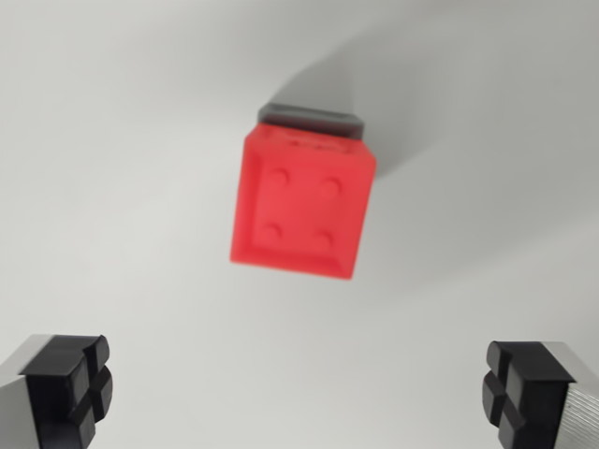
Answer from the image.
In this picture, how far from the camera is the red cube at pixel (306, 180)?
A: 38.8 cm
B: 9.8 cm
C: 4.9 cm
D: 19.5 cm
D
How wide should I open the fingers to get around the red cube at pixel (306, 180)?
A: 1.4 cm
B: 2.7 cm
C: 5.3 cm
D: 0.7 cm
C
